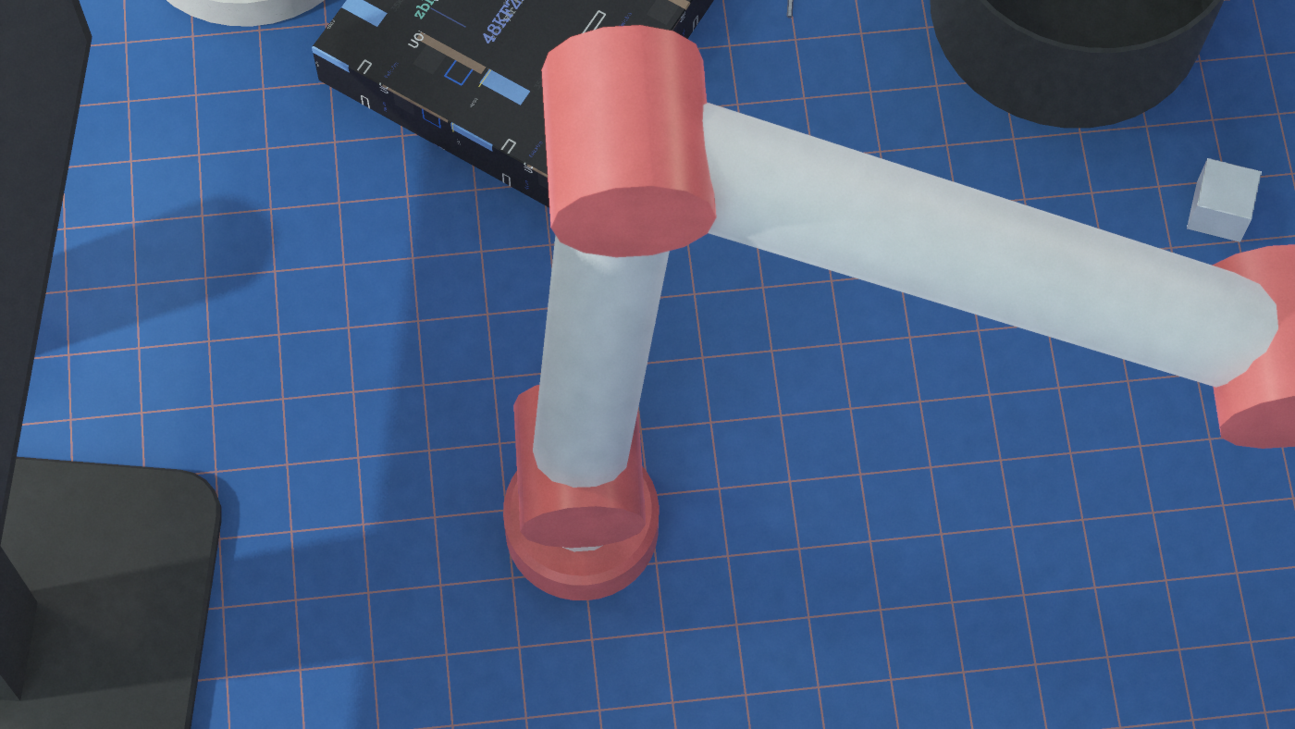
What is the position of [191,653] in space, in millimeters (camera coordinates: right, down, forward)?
(-243, 154, 1449)

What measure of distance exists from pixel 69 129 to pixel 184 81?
19.2cm

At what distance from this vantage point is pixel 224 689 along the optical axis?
145.1cm

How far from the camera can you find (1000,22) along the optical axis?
1508 mm

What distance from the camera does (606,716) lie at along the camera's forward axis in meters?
1.448

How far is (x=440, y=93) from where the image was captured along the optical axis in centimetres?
154.3

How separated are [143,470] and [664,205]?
54.5 centimetres

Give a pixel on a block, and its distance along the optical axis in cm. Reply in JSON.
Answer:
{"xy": [1224, 200], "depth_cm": 153.4}

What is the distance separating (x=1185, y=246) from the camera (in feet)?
5.108

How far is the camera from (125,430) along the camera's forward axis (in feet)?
4.946

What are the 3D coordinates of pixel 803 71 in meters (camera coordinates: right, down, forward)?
(0.092, -0.172, 1.598)

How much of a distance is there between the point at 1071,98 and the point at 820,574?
31.3 centimetres

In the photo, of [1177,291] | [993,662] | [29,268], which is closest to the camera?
[1177,291]

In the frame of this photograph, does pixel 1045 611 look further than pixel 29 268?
Yes

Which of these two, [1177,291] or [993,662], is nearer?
[1177,291]

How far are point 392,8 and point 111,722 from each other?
437mm

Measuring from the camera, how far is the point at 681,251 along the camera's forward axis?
1553 mm

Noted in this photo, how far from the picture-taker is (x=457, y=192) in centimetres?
156.6
